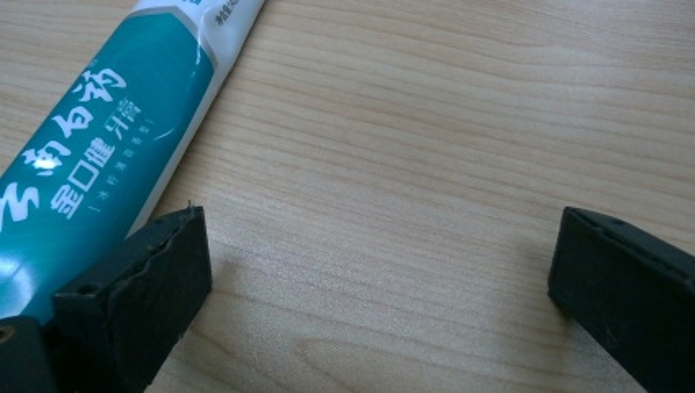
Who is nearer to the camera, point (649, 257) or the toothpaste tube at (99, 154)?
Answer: Closer: point (649, 257)
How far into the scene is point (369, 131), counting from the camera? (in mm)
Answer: I'd say 120 millimetres.
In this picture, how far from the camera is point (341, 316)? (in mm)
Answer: 95 millimetres or so.
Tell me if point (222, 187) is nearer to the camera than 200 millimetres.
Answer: yep
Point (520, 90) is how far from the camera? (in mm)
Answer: 128 millimetres from the camera.
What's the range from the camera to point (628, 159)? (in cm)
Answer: Looks like 11.5 centimetres.
